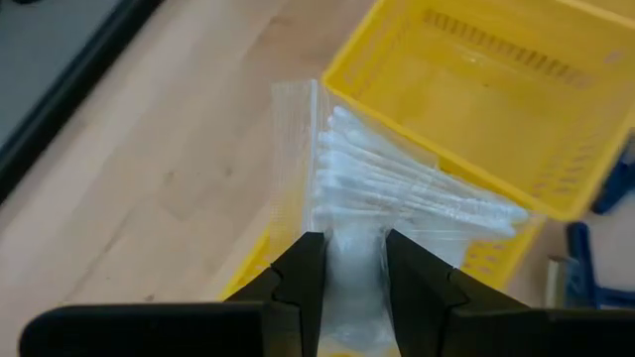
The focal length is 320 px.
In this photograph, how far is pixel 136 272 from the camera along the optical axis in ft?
0.829

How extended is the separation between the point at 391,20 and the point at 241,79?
13.1cm

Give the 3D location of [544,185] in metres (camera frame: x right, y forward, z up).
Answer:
(0.136, 0.194, -0.002)

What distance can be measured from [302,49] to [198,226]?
16.9 cm

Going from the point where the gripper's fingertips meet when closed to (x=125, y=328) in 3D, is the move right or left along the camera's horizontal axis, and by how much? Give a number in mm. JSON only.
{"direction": "left", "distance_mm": 32}

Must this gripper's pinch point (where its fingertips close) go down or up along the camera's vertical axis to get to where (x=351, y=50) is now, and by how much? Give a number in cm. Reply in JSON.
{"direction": "up", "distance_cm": 10.3}

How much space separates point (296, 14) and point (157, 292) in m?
0.256

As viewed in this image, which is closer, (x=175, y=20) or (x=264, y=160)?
(x=264, y=160)

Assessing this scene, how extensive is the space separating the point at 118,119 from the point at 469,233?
0.301 metres

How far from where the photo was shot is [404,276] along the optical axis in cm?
8.0

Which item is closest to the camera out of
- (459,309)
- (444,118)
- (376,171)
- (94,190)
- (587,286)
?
(459,309)

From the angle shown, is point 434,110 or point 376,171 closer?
point 376,171

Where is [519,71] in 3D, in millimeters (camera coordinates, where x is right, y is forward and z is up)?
(143, 229, 79)

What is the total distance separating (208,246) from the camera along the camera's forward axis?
247mm

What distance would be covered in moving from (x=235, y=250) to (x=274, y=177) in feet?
0.206

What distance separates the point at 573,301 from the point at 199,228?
25.4cm

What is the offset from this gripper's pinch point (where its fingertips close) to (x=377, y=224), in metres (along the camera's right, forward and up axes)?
(0.011, 0.007, 0.004)

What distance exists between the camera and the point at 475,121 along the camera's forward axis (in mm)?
228

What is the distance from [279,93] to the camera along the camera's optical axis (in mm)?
264

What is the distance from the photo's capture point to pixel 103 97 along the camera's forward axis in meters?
0.296

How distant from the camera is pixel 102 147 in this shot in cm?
28.5

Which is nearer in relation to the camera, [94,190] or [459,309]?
[459,309]

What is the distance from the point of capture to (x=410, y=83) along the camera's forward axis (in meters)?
0.240

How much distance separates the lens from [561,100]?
0.220 m

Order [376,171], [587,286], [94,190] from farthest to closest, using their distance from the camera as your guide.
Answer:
[94,190] > [587,286] > [376,171]

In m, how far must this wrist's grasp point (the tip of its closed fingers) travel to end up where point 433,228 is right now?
0.038

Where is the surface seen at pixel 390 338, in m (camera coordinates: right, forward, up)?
(0.024, 0.108, -0.053)
